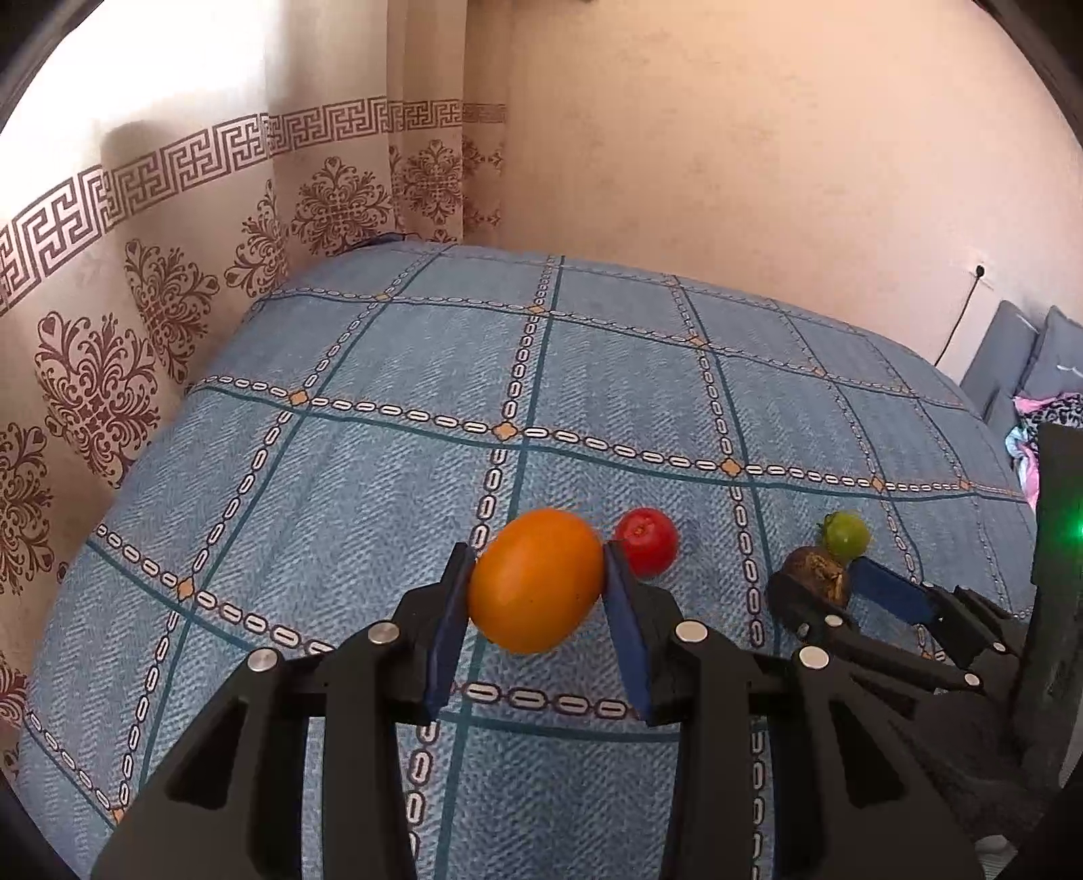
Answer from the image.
Input: Teleop here, how wide is the orange located at (535, 581) so I can set the jaws? I need it in m.
Output: About 0.042 m.
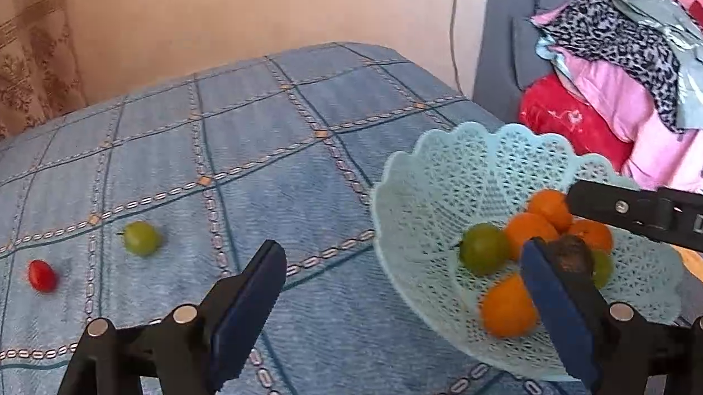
Input: Teleop here, how wide is the fruit located at (485, 248) so I can set the jaws? I need it in m.
Output: About 0.033 m.
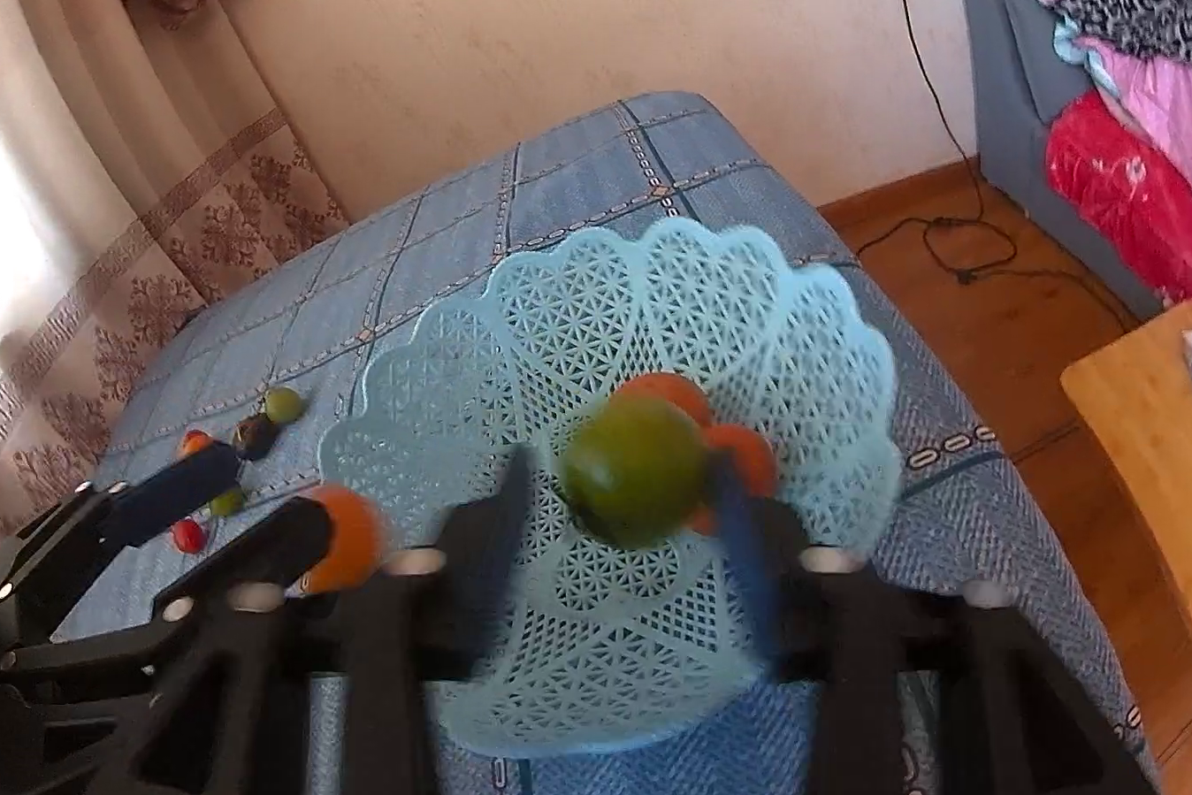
Input: Teleop here, how wide is the green fruit located at (635, 463) so I can set the jaws? I need it in m.
Output: About 0.030 m.
